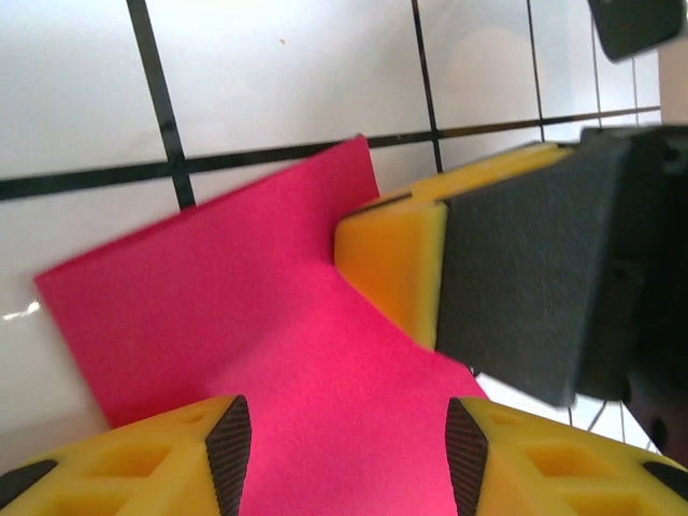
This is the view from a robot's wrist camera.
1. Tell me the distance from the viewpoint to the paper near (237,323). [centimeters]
Approximately 10.4 cm.
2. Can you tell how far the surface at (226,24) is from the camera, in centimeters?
Approximately 10.1 cm.
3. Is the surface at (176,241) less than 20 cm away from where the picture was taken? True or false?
True.
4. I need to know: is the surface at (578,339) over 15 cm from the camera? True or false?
False.
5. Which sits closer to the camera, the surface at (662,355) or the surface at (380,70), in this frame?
The surface at (662,355).
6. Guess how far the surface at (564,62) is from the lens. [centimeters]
Approximately 24.6 cm.
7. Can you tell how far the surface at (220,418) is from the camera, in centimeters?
Approximately 7.8 cm.
